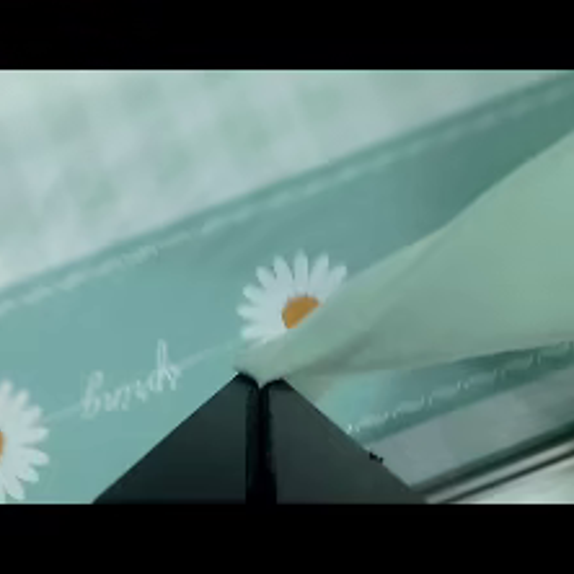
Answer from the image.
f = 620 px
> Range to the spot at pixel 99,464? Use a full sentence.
The spot at pixel 99,464 is at a depth of 56.3 cm.
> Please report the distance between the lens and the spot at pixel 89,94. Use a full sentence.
The estimated depth of the spot at pixel 89,94 from the camera is 62.7 cm.
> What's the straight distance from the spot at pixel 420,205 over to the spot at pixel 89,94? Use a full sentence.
The straight-line distance between the spot at pixel 420,205 and the spot at pixel 89,94 is 34.9 cm.
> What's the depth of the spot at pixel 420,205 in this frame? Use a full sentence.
Judging by eye, the spot at pixel 420,205 is 60.0 cm from the camera.
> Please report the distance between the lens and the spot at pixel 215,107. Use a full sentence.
In camera coordinates, the spot at pixel 215,107 has a depth of 62.5 cm.
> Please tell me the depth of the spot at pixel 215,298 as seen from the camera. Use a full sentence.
The camera sees the spot at pixel 215,298 at a depth of 58.5 cm.
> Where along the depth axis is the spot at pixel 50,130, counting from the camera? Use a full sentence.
The spot at pixel 50,130 is at a depth of 61.9 cm.
